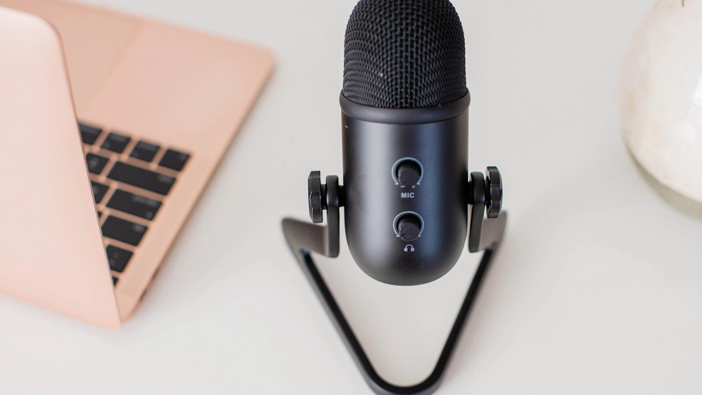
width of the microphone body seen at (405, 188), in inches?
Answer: 2.4 in.
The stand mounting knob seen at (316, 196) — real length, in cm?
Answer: 2.6 cm.
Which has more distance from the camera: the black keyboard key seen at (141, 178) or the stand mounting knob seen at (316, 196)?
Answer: The black keyboard key.
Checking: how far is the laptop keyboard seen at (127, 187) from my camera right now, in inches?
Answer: 21.9 in.
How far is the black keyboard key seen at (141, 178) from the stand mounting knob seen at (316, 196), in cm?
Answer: 14.3 cm.
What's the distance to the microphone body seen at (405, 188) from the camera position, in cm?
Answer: 45.5 cm.
